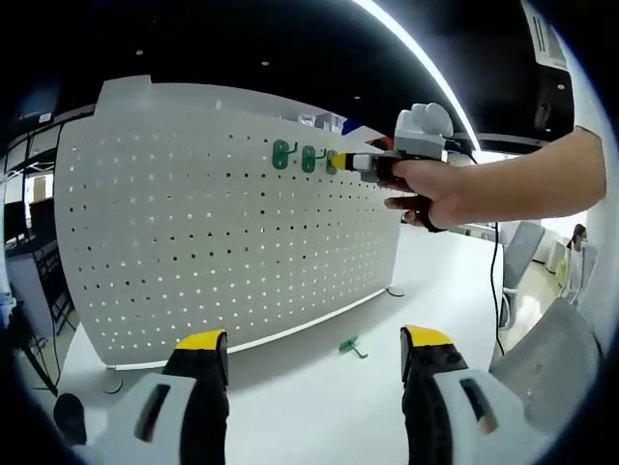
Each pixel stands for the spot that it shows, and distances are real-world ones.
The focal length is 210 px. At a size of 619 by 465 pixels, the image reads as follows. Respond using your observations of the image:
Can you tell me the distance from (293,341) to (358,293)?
8.08 inches

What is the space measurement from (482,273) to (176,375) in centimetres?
98.9

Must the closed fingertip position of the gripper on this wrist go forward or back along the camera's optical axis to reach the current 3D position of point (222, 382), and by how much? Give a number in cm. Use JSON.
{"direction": "back", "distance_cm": 5.6}

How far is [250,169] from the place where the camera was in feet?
0.853

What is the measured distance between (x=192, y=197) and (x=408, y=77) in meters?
3.437

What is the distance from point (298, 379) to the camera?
0.835 ft

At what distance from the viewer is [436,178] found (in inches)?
7.36

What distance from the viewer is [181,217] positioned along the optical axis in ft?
0.712

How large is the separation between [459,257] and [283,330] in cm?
99.6

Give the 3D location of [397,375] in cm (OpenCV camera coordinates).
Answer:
(13.6, 22.1, 25.2)

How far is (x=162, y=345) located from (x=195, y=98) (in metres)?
2.921

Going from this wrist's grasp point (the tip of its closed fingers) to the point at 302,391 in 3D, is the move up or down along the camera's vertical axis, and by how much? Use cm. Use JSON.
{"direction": "down", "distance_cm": 16.9}

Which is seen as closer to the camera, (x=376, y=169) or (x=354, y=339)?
(x=376, y=169)

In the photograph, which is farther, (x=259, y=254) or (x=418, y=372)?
(x=259, y=254)

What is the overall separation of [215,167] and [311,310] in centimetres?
30.9

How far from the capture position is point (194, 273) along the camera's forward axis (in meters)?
0.242

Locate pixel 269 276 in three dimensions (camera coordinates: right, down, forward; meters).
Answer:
(-0.067, 0.062, 0.314)

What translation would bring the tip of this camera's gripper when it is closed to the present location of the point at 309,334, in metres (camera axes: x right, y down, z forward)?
(-0.003, 0.139, 0.242)

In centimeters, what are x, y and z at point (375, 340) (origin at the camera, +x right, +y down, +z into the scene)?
(12.3, 20.0, 34.6)

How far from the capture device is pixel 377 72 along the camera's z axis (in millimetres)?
2158

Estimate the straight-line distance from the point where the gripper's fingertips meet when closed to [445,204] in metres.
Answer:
0.183

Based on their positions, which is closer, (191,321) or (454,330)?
(191,321)

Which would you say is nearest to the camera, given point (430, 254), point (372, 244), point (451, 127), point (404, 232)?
point (451, 127)

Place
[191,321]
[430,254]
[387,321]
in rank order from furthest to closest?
[430,254]
[387,321]
[191,321]

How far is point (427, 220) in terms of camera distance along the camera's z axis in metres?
0.241

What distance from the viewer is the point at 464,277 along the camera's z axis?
62.0 centimetres

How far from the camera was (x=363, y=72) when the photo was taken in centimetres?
220.4
